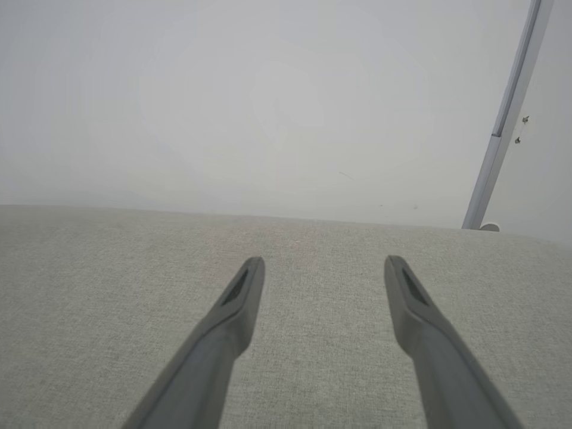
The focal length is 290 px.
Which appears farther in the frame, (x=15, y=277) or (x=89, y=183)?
(x=89, y=183)

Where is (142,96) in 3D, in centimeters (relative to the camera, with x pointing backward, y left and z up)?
(-52.2, 24.2, 20.0)

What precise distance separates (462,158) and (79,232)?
611 mm

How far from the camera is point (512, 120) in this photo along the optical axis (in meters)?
0.498

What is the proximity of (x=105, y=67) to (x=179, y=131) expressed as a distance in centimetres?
14.6

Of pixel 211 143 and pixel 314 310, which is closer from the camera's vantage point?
pixel 314 310

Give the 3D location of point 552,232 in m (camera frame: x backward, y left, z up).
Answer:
(-0.598, -0.596, -0.040)

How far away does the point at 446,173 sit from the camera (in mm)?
522

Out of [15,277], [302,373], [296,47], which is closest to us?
[302,373]

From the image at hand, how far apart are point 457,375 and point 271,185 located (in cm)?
52.8

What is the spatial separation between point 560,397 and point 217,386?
0.861 feet

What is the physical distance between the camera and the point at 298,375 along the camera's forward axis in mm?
217

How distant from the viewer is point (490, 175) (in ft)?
1.815

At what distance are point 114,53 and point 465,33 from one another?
549 millimetres

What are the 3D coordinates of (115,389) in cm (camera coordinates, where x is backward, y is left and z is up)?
(-21.9, 12.1, -12.5)

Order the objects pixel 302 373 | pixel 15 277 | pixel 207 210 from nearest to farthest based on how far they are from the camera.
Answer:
pixel 302 373, pixel 15 277, pixel 207 210

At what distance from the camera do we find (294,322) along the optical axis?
0.842ft

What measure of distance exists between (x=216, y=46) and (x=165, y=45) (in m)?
0.080

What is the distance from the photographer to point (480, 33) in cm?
41.0

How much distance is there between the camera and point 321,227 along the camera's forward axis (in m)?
0.400

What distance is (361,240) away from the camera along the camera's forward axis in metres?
0.370

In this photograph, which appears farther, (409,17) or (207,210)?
(207,210)

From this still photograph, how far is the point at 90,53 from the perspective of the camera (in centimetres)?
49.7
